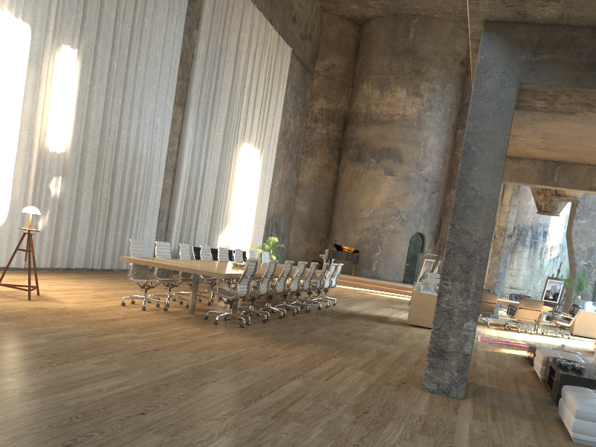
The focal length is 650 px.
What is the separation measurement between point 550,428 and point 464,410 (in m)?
0.79

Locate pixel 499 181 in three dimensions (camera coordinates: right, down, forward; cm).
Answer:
(204, -42, 671)

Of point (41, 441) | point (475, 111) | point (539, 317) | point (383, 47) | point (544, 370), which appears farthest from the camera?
point (383, 47)

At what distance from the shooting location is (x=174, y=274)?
58.8ft

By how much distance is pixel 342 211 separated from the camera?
96.5 ft

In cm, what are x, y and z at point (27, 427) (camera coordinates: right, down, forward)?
(-163, 122, 383)

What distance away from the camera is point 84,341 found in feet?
21.9

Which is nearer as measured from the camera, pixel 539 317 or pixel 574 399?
pixel 574 399

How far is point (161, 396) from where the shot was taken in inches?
197

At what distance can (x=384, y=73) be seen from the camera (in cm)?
2880

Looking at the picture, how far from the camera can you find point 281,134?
26.6 m

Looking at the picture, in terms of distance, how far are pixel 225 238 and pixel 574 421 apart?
17.3 meters

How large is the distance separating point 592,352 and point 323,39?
20168 mm

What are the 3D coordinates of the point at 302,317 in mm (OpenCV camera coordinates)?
(90, 1745, 12054)

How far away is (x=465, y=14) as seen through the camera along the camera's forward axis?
2759 cm

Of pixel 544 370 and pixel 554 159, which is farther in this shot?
pixel 554 159

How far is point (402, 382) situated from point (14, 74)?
889cm

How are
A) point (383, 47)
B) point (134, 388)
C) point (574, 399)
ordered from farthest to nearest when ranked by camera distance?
1. point (383, 47)
2. point (574, 399)
3. point (134, 388)

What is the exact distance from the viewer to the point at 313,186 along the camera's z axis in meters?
29.9

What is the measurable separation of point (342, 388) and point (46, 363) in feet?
8.94

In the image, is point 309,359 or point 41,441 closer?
point 41,441

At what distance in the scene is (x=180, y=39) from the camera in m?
17.5

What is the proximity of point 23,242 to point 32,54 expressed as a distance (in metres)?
3.42
